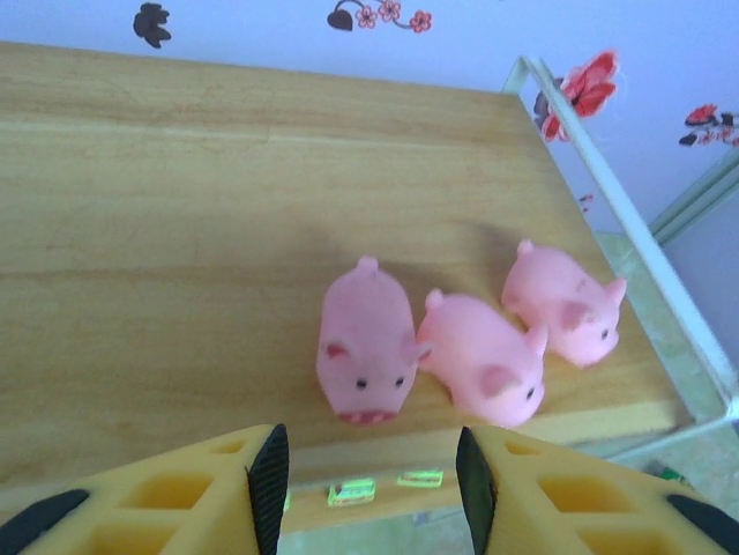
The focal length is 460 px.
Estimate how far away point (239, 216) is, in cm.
17.6
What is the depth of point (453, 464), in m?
0.143
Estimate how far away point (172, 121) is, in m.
0.196
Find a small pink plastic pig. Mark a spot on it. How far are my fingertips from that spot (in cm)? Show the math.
Where the fingertips would meet: pixel (374, 419), depth ≈ 9.5 cm
Small pink plastic pig: pixel (547, 289), depth ≈ 16.0 cm
Ahead = object depth − fingertip depth = 16.0 − 9.5 = 6.5 cm
Right of the fingertips ≈ 6.2 cm
Down from the fingertips ≈ -2.5 cm
Straight-line distance = √(ahead² + right² + down²) = √(6.5² + 6.2² + (-2.5)²) = 9.3 cm
